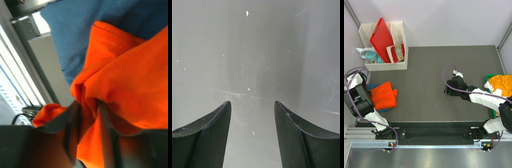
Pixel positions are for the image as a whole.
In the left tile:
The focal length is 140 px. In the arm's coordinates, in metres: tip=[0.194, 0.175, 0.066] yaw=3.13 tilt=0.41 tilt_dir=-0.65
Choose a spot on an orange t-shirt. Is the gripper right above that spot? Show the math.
Orange t-shirt: at (142, 80)
Where the gripper would land: (89, 102)
Gap right in the image ≈ 0.048 m
Gap up in the image ≈ 0.039 m
Image right, in the arm's axes = (cos(yaw), sin(yaw)) = (cos(3.13), sin(3.13)) = (-1.000, 0.012)
Image up, in the arm's axes = (-sin(yaw), cos(yaw)) = (-0.012, -1.000)
Move = gap right * image right + gap up * image up = 0.048 * (-1.000, 0.012) + 0.039 * (-0.012, -1.000) = (-0.048, -0.038) m
New position = tip + move = (0.194, 0.175) + (-0.048, -0.038) = (0.146, 0.137) m
Distance to move = sqrt((-0.048)^2 + (-0.038)^2) = 0.061 m
Lined up (within 0.02 m)? 0.061 >= 0.02, so no
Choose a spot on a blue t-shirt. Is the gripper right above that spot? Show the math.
Blue t-shirt: at (76, 38)
Where the gripper would land: (89, 102)
Gap right in the image ≈ -0.019 m
Gap up in the image ≈ 0.062 m
Image right, in the arm's axes = (cos(yaw), sin(yaw)) = (cos(3.13), sin(3.13)) = (-1.000, 0.012)
Image up, in the arm's axes = (-sin(yaw), cos(yaw)) = (-0.012, -1.000)
Move = gap right * image right + gap up * image up = -0.019 * (-1.000, 0.012) + 0.062 * (-0.012, -1.000) = (0.018, -0.062) m
New position = tip + move = (0.194, 0.175) + (0.018, -0.062) = (0.212, 0.113) m
Distance to move = sqrt(0.018^2 + (-0.062)^2) = 0.065 m
Lined up (within 0.02 m)? 0.065 >= 0.02, so no
